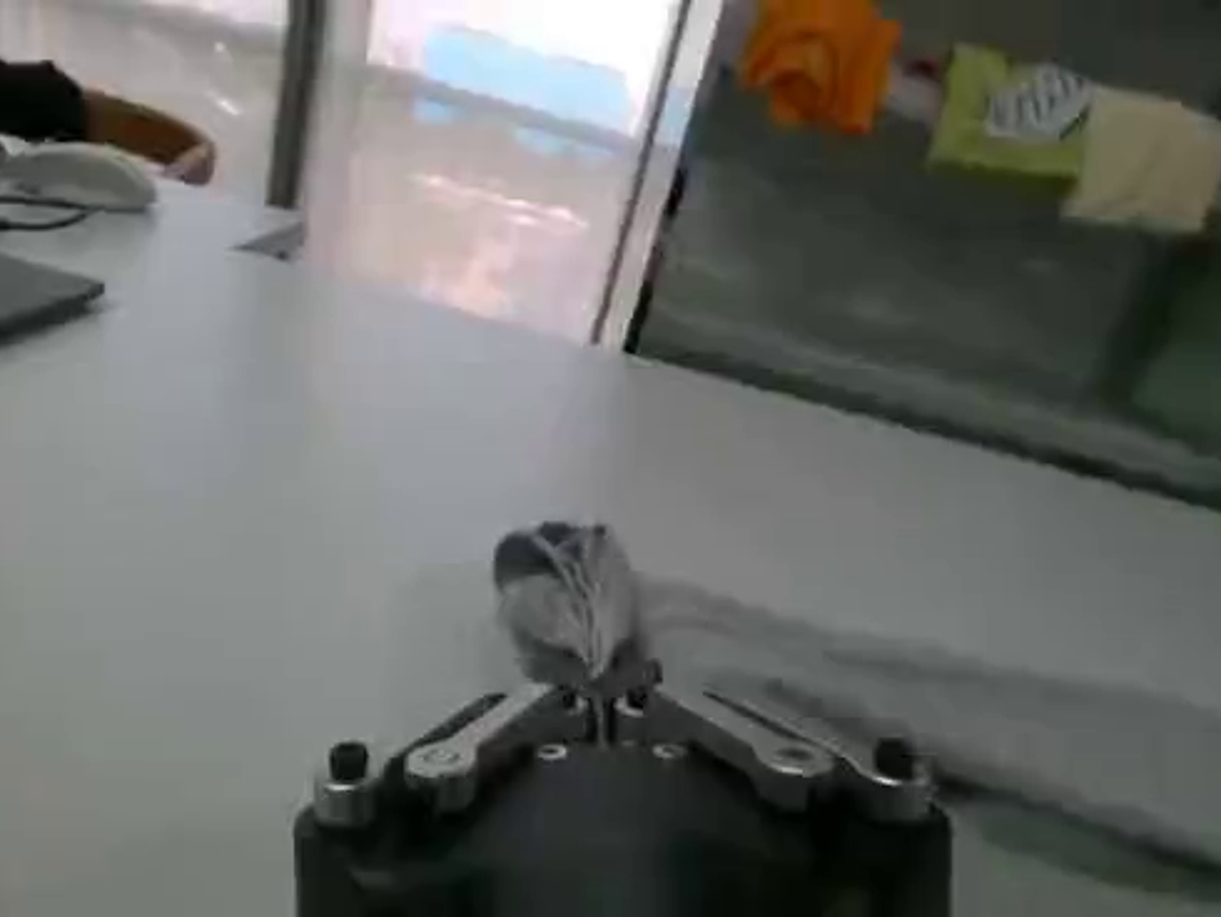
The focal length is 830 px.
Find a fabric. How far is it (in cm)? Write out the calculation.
Position in the image: (818, 58)
Opposite edges: (745, 54), (888, 70)
Span in the image = √((888 - 745)² + (70 - 54)²) = 144 px
Real span ≈ 17.9 cm
Depth = focal length × real span / span in the image = 830 × 17.9 / 144 = 103.2 cm
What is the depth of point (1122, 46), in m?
1.346
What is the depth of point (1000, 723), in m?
0.269
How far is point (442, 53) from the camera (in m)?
1.578
